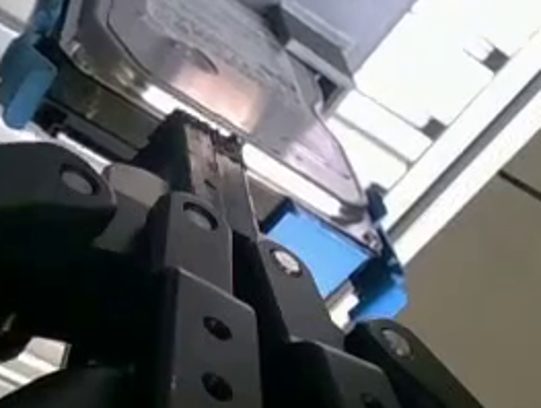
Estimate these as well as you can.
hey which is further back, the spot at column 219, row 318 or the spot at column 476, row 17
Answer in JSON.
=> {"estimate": "spot at column 476, row 17"}
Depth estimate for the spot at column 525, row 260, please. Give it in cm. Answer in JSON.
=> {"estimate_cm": 146.6}
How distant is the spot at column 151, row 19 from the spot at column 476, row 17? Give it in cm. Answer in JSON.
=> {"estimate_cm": 17.6}
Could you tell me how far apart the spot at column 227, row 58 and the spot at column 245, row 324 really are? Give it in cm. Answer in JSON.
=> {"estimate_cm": 15.0}
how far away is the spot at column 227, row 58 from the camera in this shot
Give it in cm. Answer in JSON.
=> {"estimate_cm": 23.9}
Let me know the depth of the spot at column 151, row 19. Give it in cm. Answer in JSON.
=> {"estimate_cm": 22.3}
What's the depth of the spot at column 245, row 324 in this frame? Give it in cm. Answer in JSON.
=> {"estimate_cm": 10.1}
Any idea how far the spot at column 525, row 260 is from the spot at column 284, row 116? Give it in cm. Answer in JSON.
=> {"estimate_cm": 131.3}
